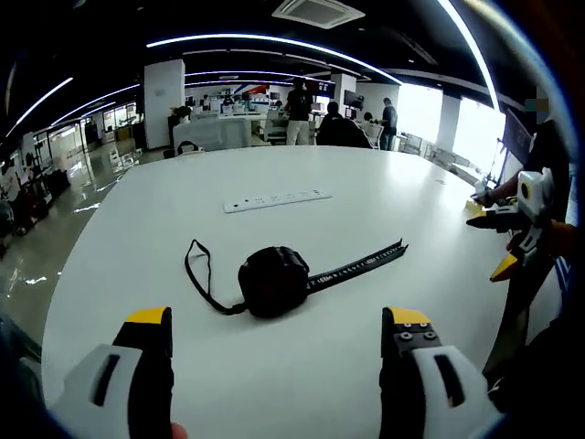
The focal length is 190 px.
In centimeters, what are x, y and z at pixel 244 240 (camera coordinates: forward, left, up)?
(35.4, 7.8, -3.7)

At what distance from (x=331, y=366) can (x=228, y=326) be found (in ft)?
0.454

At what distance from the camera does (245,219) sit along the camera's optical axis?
1.343 ft

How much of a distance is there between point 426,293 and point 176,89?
18.384ft

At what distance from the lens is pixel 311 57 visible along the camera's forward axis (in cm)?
386.5

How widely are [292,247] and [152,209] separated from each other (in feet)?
1.245

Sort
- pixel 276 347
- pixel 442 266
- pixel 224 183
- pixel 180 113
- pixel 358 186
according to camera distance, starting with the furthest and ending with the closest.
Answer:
1. pixel 180 113
2. pixel 358 186
3. pixel 224 183
4. pixel 442 266
5. pixel 276 347

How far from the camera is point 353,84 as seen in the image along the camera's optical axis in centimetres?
497.9

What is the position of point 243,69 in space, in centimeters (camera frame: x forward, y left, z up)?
(468.5, 136.9, 488.3)

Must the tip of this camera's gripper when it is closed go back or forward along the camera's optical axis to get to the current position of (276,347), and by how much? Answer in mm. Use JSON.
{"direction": "forward", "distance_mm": 81}

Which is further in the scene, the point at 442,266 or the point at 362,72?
the point at 362,72

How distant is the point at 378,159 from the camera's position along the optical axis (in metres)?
1.022

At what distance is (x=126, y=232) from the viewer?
33.4cm

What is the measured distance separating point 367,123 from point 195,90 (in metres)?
5.467

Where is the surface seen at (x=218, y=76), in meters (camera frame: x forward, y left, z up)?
(4.748, 2.219, 4.794)

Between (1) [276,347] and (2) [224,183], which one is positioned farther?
(2) [224,183]

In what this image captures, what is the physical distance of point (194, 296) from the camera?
0.242 m

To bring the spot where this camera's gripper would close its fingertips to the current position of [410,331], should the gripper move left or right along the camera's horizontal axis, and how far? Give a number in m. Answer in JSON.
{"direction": "right", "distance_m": 0.060}

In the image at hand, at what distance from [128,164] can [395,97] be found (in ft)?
24.772

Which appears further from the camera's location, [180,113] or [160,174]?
[180,113]

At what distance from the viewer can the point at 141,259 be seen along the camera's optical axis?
28.1 cm

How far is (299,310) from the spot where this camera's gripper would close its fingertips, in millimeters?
142

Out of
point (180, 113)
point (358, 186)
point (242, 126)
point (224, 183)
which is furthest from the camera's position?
point (180, 113)

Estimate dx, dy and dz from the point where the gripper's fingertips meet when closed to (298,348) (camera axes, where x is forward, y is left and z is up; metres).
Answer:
(0.080, -0.011, -0.095)

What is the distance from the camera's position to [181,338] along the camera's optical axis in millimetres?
185

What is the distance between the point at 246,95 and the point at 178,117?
3.393m

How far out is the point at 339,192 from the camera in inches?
22.06
